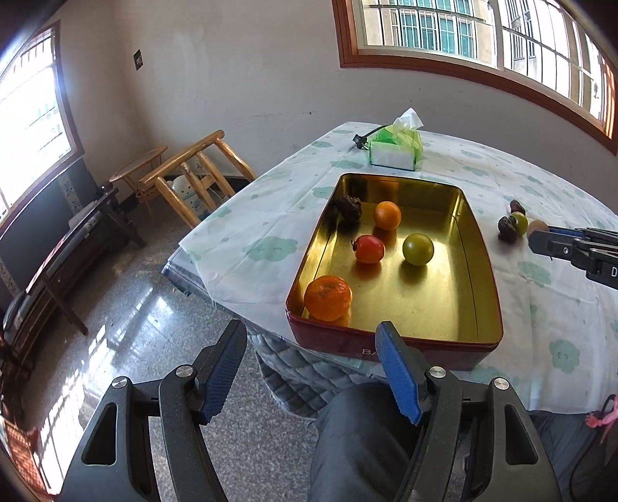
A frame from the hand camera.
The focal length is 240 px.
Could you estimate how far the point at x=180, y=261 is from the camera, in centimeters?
approximately 30.8 centimeters
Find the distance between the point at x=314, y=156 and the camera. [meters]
approximately 0.505 meters
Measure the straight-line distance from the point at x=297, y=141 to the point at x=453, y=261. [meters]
approximately 1.224 meters
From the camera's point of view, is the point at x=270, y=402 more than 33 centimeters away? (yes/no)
yes
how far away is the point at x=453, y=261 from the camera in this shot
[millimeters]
approximately 246 millimeters
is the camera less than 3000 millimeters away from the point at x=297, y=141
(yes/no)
yes
